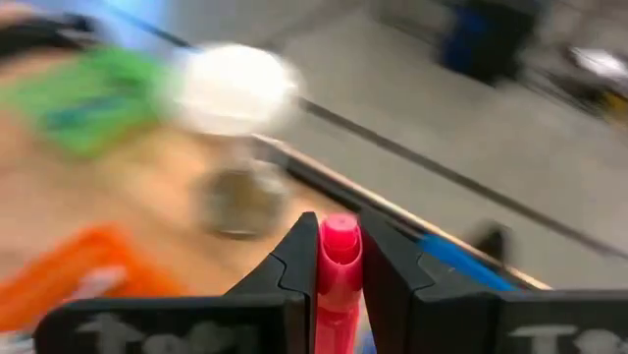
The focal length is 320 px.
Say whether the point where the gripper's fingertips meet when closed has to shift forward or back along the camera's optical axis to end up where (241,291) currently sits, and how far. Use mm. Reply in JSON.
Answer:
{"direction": "back", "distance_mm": 50}

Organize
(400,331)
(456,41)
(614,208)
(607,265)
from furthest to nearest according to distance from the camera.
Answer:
1. (456,41)
2. (614,208)
3. (607,265)
4. (400,331)

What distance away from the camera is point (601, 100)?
2.059 metres

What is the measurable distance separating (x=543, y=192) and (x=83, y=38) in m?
1.917

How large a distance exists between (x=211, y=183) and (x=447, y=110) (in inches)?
75.55

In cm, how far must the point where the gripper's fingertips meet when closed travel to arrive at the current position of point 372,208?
27.5

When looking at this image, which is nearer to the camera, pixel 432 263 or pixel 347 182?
pixel 432 263

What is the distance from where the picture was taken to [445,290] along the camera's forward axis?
0.059 m

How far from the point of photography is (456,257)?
309 millimetres

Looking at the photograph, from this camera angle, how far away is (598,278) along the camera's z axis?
130.9 centimetres

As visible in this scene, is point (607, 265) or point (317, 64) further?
point (317, 64)

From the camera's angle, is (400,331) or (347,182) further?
(347,182)

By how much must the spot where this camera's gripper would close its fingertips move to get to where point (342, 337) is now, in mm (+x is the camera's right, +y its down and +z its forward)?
(0, 36, -2)

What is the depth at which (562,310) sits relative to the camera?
0.034m

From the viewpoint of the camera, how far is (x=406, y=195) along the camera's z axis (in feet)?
4.914

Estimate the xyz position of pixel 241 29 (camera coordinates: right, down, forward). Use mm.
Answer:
(-526, -1082, 2371)

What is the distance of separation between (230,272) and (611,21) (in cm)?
305.6

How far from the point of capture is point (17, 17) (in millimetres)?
546

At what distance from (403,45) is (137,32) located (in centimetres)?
192.8

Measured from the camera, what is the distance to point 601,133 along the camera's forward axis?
2.010 m

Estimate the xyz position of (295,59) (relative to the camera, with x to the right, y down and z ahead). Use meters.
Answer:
(-0.114, -0.789, 2.194)

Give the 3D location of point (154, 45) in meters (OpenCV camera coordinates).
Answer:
(-1.015, -0.825, 2.036)

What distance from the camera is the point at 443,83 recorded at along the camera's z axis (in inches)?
86.68

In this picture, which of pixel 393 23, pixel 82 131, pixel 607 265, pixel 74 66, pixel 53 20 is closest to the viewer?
pixel 82 131

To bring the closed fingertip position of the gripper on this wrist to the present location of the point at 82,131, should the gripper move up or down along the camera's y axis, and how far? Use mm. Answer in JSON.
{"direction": "up", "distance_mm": 69}

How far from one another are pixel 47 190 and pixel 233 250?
0.220m

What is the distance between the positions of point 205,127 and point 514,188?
1759mm
